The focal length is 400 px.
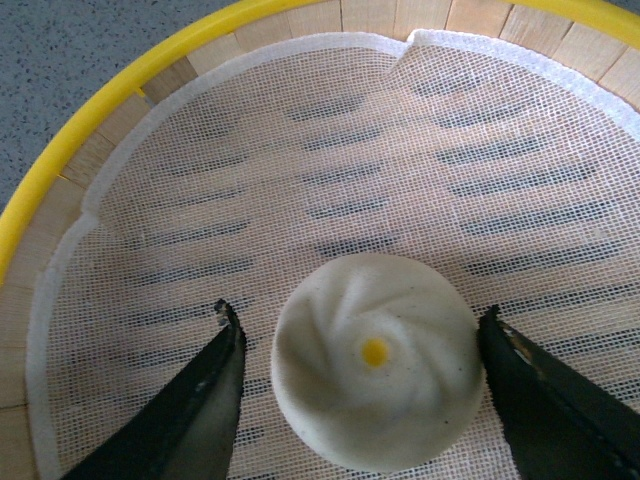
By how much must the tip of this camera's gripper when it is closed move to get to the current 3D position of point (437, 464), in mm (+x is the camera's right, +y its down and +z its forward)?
(25, 41, 12)

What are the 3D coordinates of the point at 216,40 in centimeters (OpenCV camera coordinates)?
(-3.3, -6.6, 12.7)

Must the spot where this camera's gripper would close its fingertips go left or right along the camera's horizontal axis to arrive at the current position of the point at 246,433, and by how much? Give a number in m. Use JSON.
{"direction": "left", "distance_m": 0.031}

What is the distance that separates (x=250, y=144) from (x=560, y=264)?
114mm

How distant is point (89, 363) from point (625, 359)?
0.537 feet

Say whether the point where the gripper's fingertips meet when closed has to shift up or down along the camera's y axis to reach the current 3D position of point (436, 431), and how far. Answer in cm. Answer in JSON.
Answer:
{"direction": "down", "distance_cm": 2.0}

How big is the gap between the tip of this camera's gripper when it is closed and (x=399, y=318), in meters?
0.014

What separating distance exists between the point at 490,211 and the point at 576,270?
0.032 meters

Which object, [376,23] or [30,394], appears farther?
[376,23]

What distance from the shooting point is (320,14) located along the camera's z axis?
0.129 metres

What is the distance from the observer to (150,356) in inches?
5.09

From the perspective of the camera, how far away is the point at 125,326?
13.0cm

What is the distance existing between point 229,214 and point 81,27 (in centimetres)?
16.7

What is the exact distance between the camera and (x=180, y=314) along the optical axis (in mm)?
133

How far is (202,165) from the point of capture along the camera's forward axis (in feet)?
0.472

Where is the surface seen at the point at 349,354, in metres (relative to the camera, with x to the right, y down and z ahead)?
(0.007, 0.025, 0.092)

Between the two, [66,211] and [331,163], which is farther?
[331,163]

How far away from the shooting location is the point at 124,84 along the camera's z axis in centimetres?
12.2

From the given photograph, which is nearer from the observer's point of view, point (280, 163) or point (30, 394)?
point (30, 394)

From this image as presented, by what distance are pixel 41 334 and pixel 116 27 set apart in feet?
0.591

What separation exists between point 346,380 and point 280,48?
0.110m

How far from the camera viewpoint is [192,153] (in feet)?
0.469

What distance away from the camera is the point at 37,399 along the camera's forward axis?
4.47 inches

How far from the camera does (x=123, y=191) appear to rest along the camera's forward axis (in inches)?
5.30

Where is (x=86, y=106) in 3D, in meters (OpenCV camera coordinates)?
(-0.071, -0.043, 0.120)
